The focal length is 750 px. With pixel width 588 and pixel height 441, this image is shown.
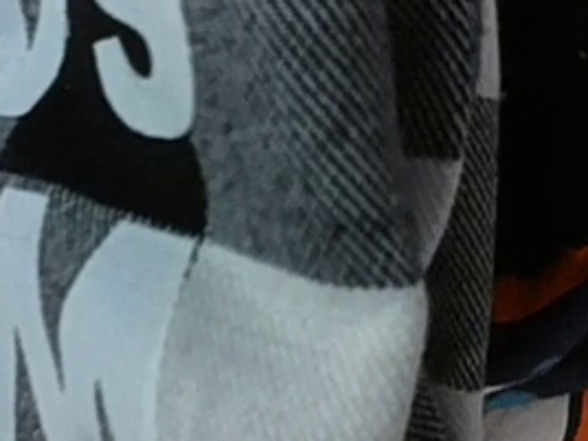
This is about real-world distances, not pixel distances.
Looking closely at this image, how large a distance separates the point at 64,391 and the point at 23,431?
0.01m

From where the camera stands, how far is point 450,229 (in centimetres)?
8.3

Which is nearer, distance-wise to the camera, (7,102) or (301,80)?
(301,80)

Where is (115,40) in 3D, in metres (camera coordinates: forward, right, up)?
(0.078, -0.019, 0.020)

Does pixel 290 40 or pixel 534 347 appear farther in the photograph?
pixel 534 347

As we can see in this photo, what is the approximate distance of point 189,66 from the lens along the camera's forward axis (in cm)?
6.6

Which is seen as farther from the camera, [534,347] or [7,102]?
[534,347]

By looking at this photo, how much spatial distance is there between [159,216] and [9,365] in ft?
0.10

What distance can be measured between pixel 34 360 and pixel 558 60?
3.40 inches

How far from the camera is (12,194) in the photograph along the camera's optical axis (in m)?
0.09

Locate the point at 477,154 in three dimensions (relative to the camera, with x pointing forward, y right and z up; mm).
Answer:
(80, 20, 7)

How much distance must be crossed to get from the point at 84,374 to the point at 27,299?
0.042ft

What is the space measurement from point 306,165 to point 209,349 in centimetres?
2.1

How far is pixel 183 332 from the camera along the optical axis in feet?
0.23

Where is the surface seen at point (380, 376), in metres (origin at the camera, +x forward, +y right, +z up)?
(0.062, 0.007, -0.013)

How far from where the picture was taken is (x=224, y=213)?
6.9 centimetres

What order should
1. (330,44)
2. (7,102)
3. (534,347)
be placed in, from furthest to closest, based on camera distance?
(534,347)
(7,102)
(330,44)

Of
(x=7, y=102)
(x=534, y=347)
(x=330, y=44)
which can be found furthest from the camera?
(x=534, y=347)

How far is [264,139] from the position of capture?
0.06 m

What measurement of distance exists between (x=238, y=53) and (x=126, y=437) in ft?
0.13

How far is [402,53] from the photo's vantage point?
0.07 metres

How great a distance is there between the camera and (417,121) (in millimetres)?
68

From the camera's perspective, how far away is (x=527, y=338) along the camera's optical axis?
0.12 metres
